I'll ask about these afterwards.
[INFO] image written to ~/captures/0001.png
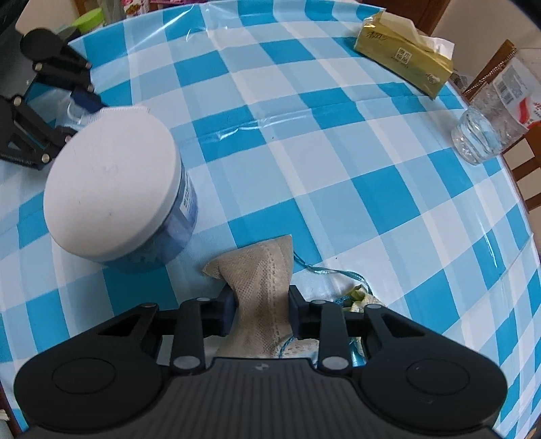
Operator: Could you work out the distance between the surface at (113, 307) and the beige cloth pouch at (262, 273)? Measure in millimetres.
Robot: The beige cloth pouch at (262, 273) lies at a distance from the surface at (113, 307) of about 131 mm.
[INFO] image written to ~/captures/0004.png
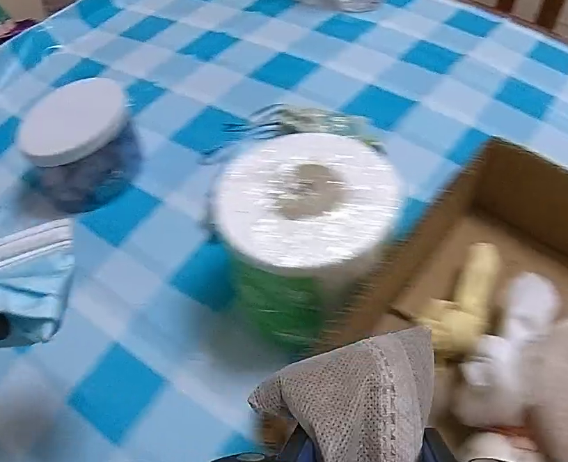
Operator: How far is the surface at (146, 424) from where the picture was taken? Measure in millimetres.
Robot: The camera's distance to the surface at (146, 424) comes out to 308 mm.
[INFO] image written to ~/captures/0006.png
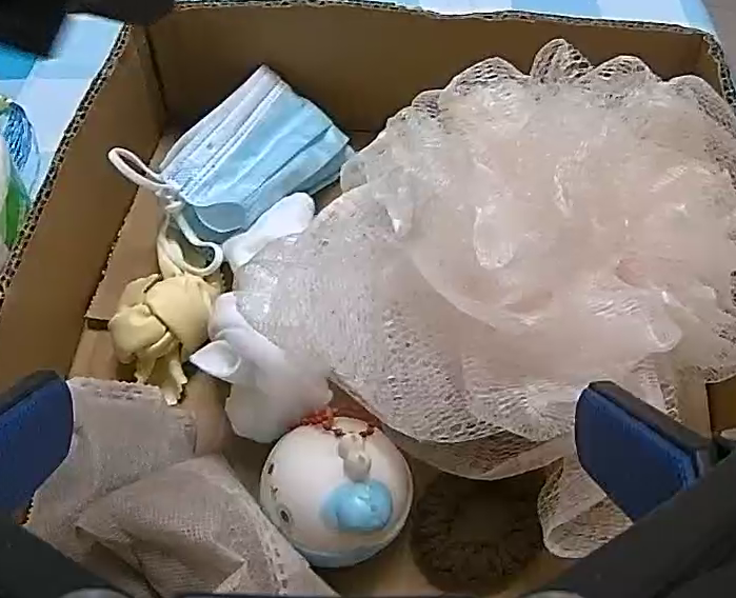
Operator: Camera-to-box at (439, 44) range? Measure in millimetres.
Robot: The box at (439, 44) sits 318 mm from the camera.
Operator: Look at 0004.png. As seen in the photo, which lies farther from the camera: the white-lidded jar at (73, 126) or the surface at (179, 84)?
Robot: As for the white-lidded jar at (73, 126) and the surface at (179, 84), the farther away is the surface at (179, 84).
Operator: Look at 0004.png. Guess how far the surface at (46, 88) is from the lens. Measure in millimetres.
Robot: The surface at (46, 88) sits 565 mm from the camera.
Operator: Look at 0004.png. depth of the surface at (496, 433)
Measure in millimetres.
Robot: The picture puts the surface at (496, 433) at a depth of 236 mm.
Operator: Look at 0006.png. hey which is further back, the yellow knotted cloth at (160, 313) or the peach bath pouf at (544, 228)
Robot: Of the yellow knotted cloth at (160, 313) and the peach bath pouf at (544, 228), the one farther from the camera is the yellow knotted cloth.
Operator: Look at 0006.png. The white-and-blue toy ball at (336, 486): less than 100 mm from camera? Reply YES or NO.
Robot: NO
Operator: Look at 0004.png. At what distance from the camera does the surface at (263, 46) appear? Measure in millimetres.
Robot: From the look of it, the surface at (263, 46) is 565 mm from the camera.
